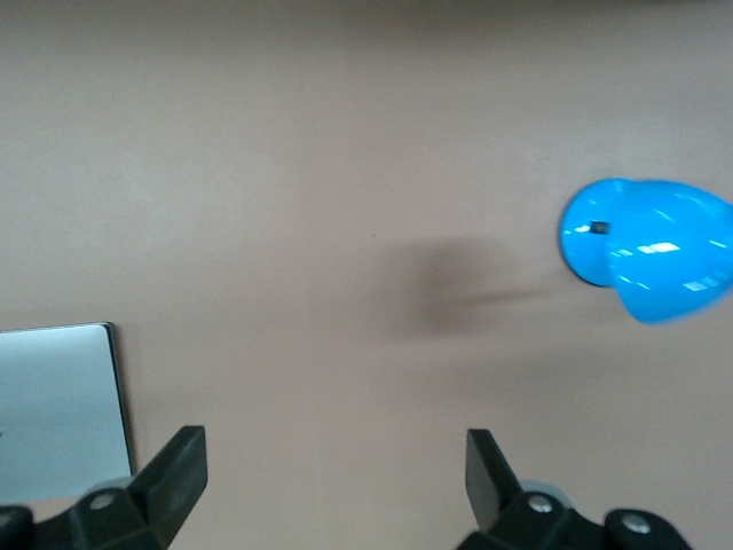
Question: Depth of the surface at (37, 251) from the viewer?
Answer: 52.7cm.

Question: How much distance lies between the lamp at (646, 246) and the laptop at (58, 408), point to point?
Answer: 64.6cm.

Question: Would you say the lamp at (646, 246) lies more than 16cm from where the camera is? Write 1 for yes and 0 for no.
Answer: 1

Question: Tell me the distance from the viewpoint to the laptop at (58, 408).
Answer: 53.5cm.

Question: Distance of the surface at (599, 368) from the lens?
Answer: 59.1cm.

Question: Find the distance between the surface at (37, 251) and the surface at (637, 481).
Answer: 83.7cm.

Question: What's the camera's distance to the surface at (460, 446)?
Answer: 58.6cm.

